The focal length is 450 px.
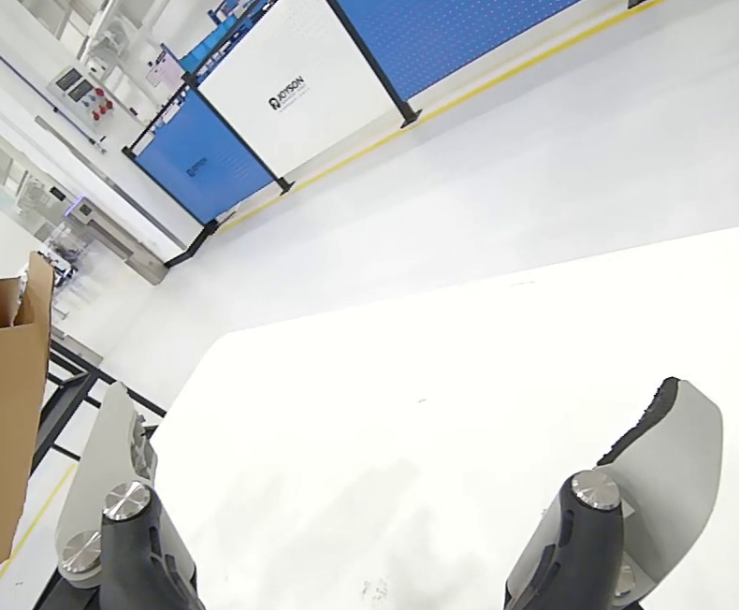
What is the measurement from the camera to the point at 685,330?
297mm

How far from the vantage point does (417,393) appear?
432 mm

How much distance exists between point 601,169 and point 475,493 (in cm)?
158.2

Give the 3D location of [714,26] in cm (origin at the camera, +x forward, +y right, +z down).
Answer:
(169.2, 130.4, -106.8)

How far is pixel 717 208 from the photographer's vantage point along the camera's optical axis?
117.8 cm

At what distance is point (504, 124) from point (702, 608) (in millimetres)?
2414

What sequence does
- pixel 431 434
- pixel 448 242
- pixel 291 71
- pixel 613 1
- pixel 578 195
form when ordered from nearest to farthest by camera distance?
1. pixel 431 434
2. pixel 578 195
3. pixel 448 242
4. pixel 613 1
5. pixel 291 71

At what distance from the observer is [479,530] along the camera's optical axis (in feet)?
0.978

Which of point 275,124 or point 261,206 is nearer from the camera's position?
point 275,124

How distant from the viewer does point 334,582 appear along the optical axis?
0.344m

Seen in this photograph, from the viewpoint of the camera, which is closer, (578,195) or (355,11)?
(578,195)

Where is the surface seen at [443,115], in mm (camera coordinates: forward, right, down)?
(2943, 433, -1193)

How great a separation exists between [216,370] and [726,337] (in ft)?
2.384

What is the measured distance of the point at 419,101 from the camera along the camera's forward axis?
3147 mm

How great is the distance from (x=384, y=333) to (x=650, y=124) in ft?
5.096

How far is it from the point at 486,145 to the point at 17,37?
11.706ft

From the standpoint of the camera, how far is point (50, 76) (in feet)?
11.456

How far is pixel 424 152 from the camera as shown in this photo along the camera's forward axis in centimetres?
274.9

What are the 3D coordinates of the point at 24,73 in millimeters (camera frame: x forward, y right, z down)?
(3370, -2571, -1717)

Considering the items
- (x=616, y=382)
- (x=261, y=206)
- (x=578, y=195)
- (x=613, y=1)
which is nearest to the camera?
(x=616, y=382)

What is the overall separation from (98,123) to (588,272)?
4286 millimetres

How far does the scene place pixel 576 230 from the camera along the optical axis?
1.468m

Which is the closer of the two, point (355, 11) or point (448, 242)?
point (448, 242)
